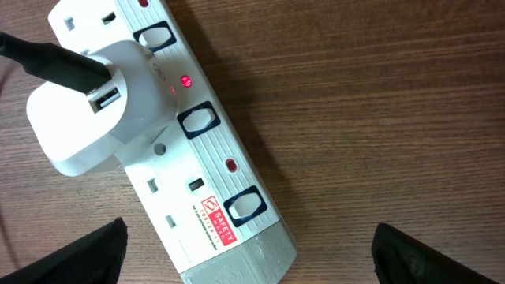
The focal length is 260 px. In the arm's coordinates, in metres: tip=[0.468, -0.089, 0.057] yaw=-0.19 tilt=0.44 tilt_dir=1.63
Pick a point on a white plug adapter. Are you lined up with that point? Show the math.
White plug adapter: pixel (93, 126)
Going straight down, the gripper lands at: (259, 206)
Offset right in the picture ≈ -0.070 m
Offset up in the picture ≈ 0.041 m
Picture right, in the arm's axes = (cos(yaw), sin(yaw)) = (cos(-0.19), sin(-0.19)) = (0.982, -0.189)
Picture up, in the arm's axes = (-sin(yaw), cos(yaw)) = (0.189, 0.982)
Move = offset right × picture right + offset up × picture up = -0.070 × (0.982, -0.189) + 0.041 × (0.189, 0.982) = (-0.061, 0.053) m
Target = tip + move = (0.468, -0.089) + (-0.061, 0.053) = (0.407, -0.036) m
Length of the move = √((-0.061)² + 0.053²) = 0.081 m
Lined up (within 0.02 m)? 0.081 ≥ 0.02, so no
